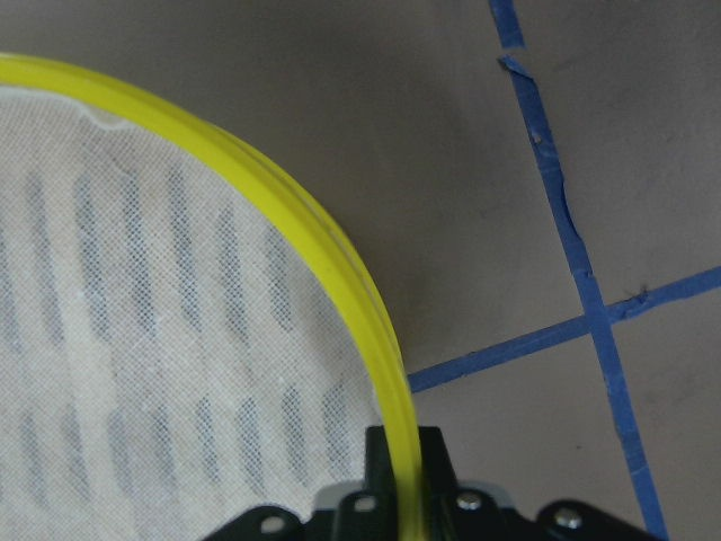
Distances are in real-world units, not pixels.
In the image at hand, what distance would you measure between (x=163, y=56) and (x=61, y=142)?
98 millimetres

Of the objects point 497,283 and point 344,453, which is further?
point 497,283

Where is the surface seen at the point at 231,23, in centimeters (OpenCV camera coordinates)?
(-5.8, -11.0, 23.2)

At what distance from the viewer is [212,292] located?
0.168 metres

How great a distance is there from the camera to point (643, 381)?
26.0cm

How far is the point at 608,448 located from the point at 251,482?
18.6 centimetres

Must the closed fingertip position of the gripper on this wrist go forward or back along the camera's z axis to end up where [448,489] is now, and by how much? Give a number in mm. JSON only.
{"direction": "back", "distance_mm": 39}

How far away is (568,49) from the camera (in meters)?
0.235

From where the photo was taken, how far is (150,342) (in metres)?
0.169

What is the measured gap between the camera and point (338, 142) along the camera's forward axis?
24.1cm

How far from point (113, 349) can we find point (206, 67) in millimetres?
135

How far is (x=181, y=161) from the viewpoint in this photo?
0.520 ft

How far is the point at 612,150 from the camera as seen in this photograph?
242mm

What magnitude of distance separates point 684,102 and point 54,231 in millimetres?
263

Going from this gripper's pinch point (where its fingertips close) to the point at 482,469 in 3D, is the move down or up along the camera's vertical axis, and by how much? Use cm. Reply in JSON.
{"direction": "down", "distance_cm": 4.3}

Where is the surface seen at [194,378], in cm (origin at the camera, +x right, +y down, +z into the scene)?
(-5.5, 3.5, 17.1)

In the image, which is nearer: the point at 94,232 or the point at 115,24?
the point at 94,232

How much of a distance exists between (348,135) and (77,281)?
130mm

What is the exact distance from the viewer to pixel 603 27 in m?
0.234

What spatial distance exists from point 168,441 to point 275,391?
4.0 centimetres

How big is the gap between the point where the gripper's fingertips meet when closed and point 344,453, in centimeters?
2.0

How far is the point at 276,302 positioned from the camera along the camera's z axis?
166 millimetres

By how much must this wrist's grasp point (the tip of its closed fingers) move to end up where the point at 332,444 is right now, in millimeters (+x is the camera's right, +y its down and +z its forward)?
(-21, -1, 10)

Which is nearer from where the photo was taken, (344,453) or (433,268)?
(344,453)

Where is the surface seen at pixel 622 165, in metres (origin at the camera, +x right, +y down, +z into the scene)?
(0.121, -0.049, 0.243)
